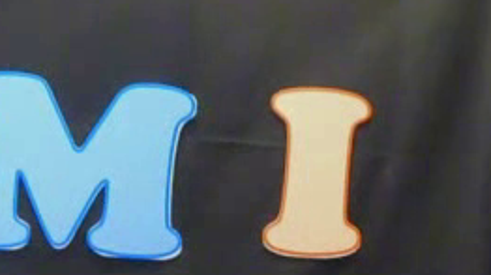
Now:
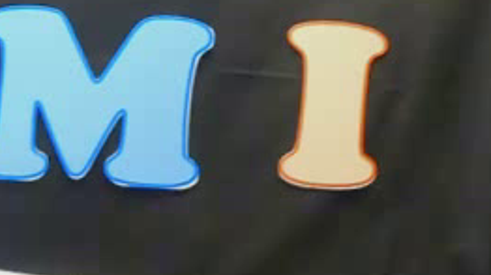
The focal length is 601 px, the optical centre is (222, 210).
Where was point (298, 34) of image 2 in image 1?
[282, 101]
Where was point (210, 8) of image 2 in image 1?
[193, 75]
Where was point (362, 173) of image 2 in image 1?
[347, 241]
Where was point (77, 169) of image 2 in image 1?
[60, 239]
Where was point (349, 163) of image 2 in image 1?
[334, 231]
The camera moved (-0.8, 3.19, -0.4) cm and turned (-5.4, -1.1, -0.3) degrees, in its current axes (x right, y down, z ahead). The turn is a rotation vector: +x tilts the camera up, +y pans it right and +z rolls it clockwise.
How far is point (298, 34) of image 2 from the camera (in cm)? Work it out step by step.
In image 1: (282, 101)
Lens distortion: too large to triangulate
Depth by eye ≈ 87.7 cm
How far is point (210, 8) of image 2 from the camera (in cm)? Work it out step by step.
In image 1: (193, 75)
Lens distortion: too large to triangulate
Depth by eye ≈ 85.2 cm
